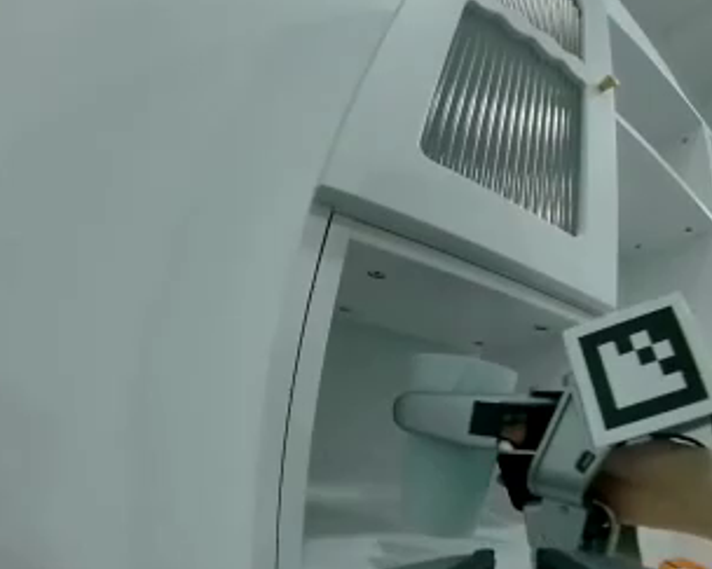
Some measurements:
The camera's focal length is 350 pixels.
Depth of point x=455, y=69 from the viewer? 31.6 centimeters from the camera.
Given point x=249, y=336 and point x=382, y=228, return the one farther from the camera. Probably point x=382, y=228.
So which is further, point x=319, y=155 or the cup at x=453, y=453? Point x=319, y=155, it's more distant.
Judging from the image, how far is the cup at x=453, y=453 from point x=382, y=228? Roughly 16.2 centimeters.
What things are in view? White cabinet, pale green cup, gripper, marker tag, person's arm, wall
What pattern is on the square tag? It has a blocky black-and-white pattern with a thick black border.
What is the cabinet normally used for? It is used for storing or displaying things.
